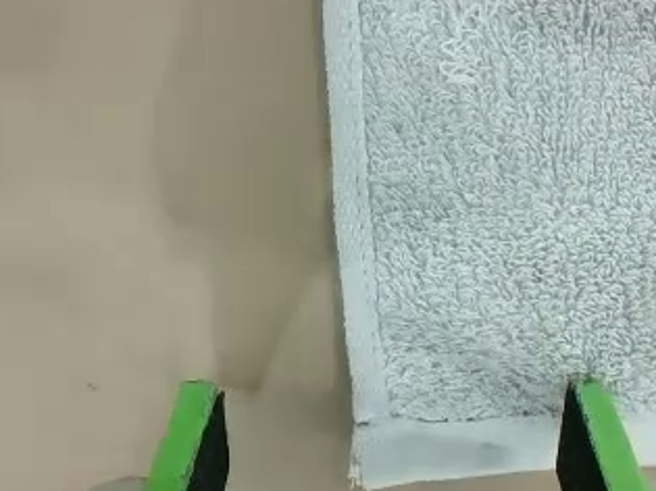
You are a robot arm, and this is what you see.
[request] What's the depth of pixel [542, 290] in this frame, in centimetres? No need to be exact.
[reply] 14
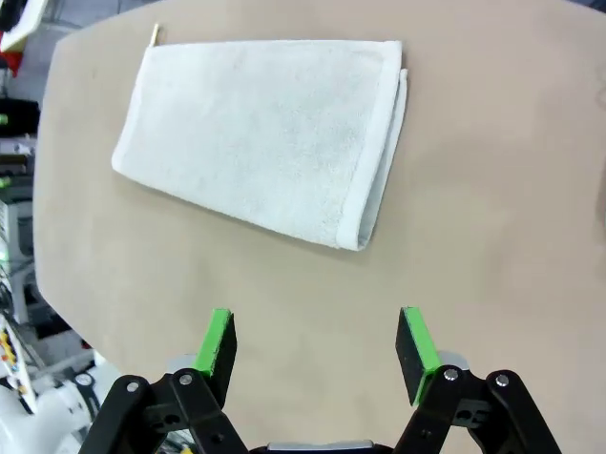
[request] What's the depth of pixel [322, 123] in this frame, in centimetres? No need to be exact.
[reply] 30
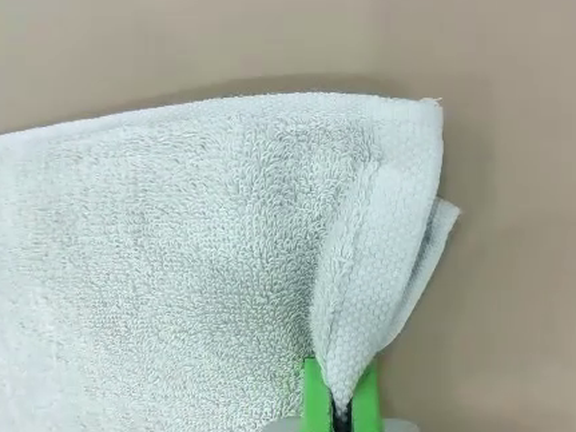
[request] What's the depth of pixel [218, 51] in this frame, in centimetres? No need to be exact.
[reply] 14
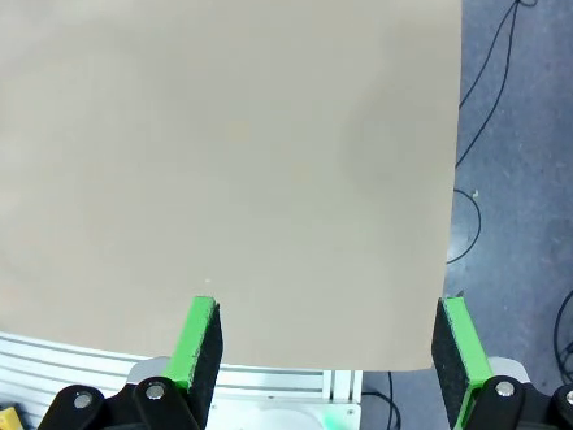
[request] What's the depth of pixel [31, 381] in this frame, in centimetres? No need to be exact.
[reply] 72
